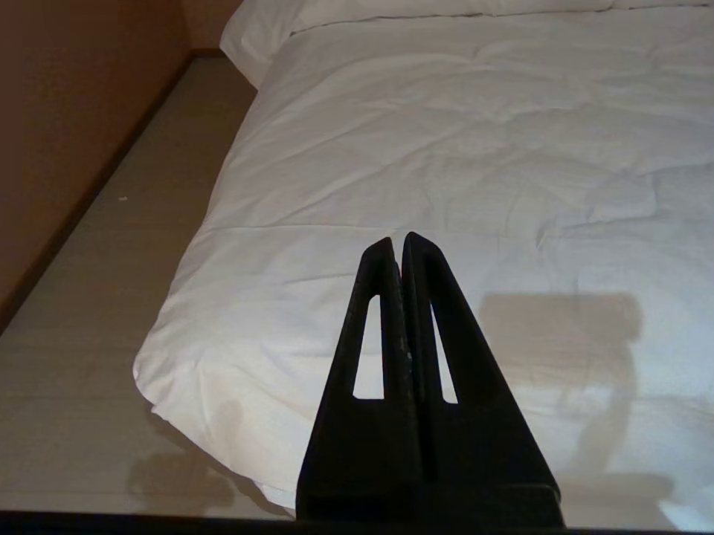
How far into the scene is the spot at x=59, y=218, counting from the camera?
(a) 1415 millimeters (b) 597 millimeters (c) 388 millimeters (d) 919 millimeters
a
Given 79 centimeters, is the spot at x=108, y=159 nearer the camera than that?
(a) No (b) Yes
a
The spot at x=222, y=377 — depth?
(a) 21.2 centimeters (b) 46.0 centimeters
b
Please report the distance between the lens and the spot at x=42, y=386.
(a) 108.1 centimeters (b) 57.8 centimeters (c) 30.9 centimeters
a
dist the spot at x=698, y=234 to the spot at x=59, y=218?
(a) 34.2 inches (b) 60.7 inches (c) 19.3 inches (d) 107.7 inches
b
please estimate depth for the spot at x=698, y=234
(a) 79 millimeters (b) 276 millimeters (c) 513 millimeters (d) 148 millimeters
c
